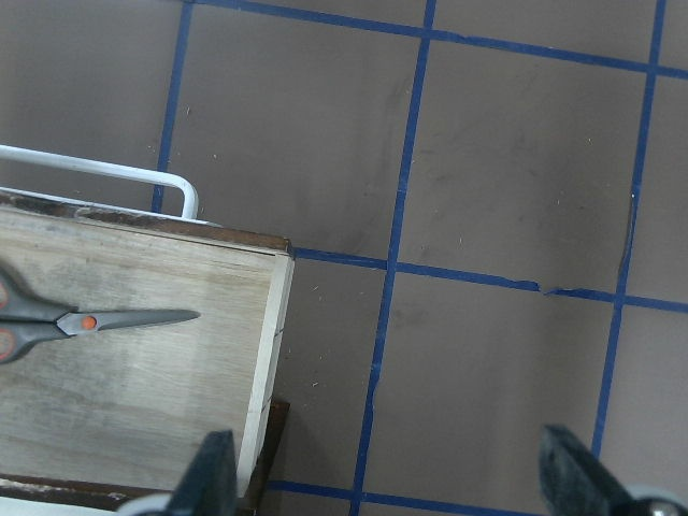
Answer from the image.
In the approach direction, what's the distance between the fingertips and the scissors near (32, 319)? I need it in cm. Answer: 21.1
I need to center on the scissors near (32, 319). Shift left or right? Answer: left
